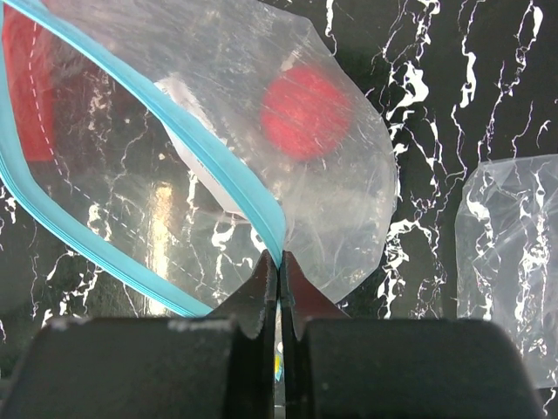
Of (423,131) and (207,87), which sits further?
(423,131)

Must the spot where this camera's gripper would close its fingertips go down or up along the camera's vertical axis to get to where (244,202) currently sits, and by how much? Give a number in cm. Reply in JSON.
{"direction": "up", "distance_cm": 2.3}

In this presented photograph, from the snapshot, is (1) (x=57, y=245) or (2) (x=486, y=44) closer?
(2) (x=486, y=44)

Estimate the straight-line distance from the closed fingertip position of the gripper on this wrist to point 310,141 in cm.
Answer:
20.6

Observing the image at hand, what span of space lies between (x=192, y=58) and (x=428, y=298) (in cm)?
33.2

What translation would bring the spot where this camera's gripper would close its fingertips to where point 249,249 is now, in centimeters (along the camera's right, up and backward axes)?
(-3.2, -1.7, -20.1)

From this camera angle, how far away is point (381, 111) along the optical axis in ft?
1.097

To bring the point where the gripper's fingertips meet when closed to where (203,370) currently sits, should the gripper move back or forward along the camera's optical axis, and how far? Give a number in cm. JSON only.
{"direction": "back", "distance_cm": 11.8}

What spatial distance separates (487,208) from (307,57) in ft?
0.769

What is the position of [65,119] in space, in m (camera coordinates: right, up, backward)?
(-0.214, 0.093, -0.333)

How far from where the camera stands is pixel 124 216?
0.348m

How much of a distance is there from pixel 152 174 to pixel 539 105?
39.0cm

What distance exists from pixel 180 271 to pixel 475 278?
30.5 cm

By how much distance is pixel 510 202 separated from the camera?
13.40 inches

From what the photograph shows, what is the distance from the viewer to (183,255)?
1.153 feet

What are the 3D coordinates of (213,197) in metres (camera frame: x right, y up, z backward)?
(-0.070, 0.016, -0.344)

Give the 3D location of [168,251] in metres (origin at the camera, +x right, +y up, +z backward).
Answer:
(-0.117, -0.040, -0.351)

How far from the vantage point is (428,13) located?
324 mm

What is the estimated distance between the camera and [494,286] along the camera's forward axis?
1.149ft

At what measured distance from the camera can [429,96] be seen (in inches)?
13.08

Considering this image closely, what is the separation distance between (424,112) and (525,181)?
0.123 m

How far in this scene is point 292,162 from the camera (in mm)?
330

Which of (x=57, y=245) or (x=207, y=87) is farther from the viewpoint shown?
(x=57, y=245)

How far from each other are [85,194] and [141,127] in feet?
0.290

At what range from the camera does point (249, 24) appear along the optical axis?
324mm
